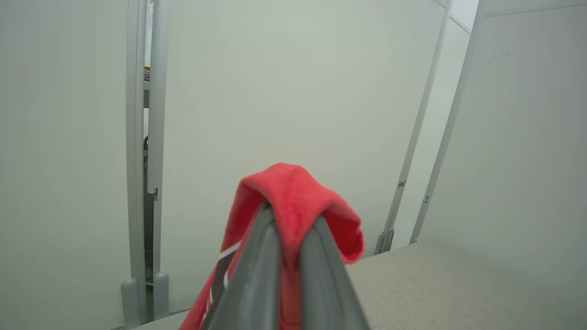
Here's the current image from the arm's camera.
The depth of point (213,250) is 668 mm.
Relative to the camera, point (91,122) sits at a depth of 442 mm.
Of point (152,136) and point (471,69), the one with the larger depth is point (471,69).
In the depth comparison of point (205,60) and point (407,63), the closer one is point (205,60).
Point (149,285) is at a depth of 607 mm.
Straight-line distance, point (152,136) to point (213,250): 369 mm.
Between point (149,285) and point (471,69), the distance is 1307 mm.
